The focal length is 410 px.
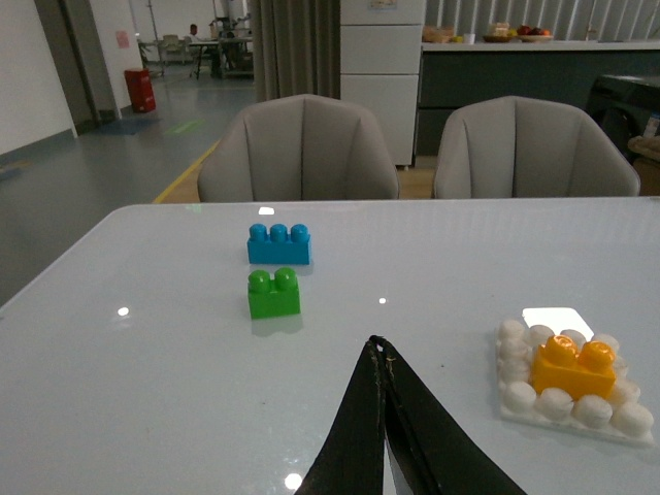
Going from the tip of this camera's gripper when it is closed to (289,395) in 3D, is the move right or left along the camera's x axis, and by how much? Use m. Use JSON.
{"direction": "left", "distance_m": 0.051}

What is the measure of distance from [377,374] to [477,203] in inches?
33.03

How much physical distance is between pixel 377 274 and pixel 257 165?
559 millimetres

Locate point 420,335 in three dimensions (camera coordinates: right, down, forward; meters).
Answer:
(0.109, 0.100, 0.500)

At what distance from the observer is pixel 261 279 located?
508 mm

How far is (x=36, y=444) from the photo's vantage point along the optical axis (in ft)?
1.24

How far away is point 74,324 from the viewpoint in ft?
1.75

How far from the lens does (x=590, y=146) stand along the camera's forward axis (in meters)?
1.01

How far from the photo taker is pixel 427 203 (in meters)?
0.86

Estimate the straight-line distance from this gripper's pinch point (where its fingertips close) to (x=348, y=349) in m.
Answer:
0.39

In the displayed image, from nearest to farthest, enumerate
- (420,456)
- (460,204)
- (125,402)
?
(420,456) < (125,402) < (460,204)

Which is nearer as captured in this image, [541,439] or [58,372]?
[541,439]

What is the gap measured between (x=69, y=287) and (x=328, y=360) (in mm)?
419

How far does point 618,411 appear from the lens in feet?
1.21

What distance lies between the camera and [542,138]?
3.379 feet

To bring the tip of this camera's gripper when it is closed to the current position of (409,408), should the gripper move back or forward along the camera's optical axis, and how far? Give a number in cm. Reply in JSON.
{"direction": "back", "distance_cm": 2.7}

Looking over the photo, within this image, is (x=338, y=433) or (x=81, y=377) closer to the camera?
(x=338, y=433)

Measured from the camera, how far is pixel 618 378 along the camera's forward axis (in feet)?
1.29

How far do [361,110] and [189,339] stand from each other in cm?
73.3

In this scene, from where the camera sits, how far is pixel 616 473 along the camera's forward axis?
34.1cm

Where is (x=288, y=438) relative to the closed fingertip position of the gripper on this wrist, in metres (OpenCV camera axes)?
(-0.047, 0.148, 0.273)

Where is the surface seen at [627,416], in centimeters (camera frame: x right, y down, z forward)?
(26.4, 14.4, 36.2)

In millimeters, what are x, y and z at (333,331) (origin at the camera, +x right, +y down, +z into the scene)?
(4, 96, 507)

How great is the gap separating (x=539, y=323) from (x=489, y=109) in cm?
71.7

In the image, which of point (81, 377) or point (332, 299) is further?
point (332, 299)

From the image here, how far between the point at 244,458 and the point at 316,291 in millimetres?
264

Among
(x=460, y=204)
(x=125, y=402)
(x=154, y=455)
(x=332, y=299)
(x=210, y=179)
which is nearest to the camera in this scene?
(x=154, y=455)
